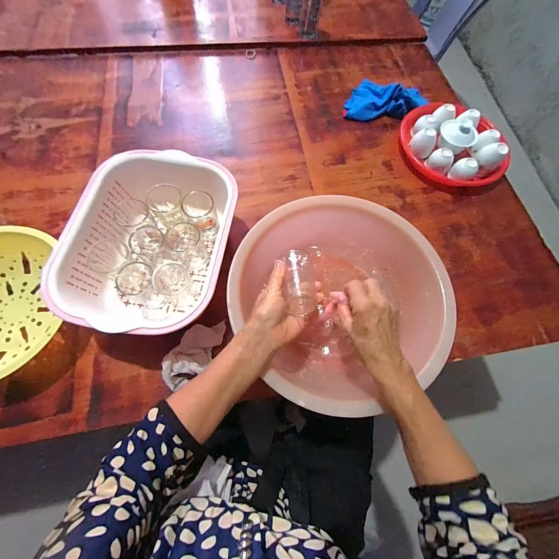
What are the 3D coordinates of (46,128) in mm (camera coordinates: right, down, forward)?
(-540, -350, 615)

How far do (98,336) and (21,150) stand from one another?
492 mm

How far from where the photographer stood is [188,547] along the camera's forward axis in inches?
9.19

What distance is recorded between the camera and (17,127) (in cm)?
60.8

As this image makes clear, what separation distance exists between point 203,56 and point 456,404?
1.412 meters

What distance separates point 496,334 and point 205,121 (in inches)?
30.44

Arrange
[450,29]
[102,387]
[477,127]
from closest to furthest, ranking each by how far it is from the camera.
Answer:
[102,387] → [477,127] → [450,29]

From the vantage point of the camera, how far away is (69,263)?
0.391m

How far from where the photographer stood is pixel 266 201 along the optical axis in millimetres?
572

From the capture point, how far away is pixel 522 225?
1.873 feet

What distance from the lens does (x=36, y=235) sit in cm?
46.7

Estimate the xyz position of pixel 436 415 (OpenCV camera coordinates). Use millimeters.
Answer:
(170, 148, 288)

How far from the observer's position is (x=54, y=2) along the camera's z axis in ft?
2.487

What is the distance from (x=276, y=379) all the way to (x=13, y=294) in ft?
1.625

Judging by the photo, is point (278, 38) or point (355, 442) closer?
point (355, 442)

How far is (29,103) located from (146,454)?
0.842 m

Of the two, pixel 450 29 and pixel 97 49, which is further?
pixel 450 29

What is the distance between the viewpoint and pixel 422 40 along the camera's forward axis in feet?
2.608

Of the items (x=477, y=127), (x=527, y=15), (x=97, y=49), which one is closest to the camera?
(x=477, y=127)

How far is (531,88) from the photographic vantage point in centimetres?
129.8

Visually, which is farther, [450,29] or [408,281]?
[450,29]

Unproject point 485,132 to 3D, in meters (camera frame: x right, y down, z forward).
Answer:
(0.474, -0.337, 0.610)

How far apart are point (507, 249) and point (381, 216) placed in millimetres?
325
